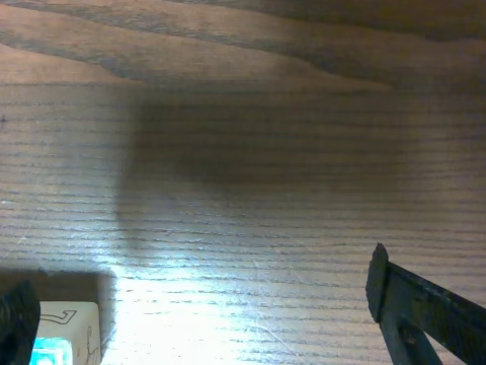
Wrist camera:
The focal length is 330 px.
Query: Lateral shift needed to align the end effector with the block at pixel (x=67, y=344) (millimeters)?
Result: That's 46 mm to the left.
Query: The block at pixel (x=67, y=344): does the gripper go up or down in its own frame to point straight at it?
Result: It's down.
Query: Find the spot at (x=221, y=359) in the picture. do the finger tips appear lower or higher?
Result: In the picture, the finger tips appear higher than the spot at (x=221, y=359).
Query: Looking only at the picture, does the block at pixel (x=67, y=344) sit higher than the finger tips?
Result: No.
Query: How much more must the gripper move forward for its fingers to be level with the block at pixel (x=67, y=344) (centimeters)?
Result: Estimated 1.0 cm.
